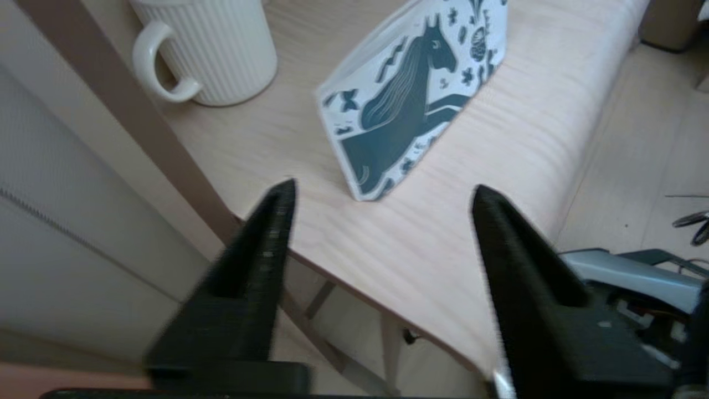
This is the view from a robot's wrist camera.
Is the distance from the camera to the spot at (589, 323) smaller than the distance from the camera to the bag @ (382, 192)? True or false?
true

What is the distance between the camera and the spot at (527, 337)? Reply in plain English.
The range from the camera to the spot at (527, 337) is 7.9 centimetres.

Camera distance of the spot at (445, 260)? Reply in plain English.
The distance from the camera to the spot at (445, 260) comes out to 23.0 centimetres.

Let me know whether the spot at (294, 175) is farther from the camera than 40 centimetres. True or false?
false

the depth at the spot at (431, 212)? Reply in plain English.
From the viewpoint of this photo, the spot at (431, 212) is 24.8 centimetres away.

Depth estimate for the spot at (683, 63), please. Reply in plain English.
The image puts the spot at (683, 63) at a depth of 130.5 centimetres.

